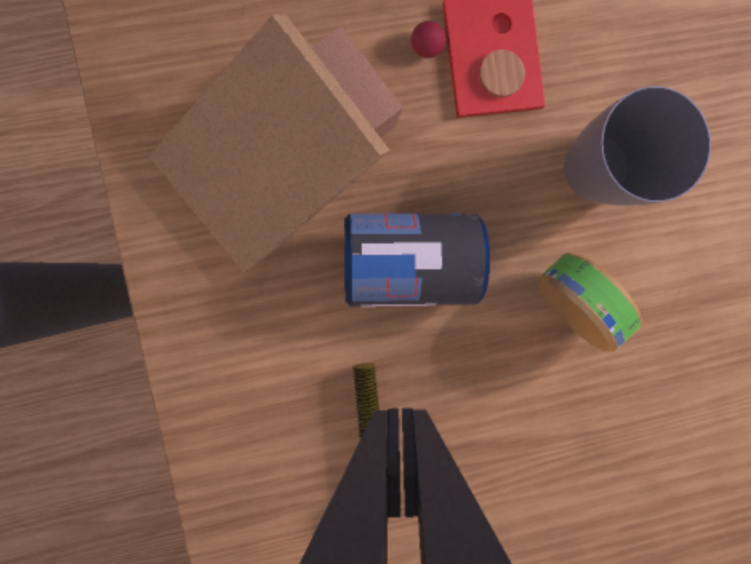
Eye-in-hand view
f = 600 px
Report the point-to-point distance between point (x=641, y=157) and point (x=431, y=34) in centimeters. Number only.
21

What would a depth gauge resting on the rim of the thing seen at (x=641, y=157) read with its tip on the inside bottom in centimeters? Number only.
10

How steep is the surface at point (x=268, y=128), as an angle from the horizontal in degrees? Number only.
31

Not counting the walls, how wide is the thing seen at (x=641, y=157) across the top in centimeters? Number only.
8

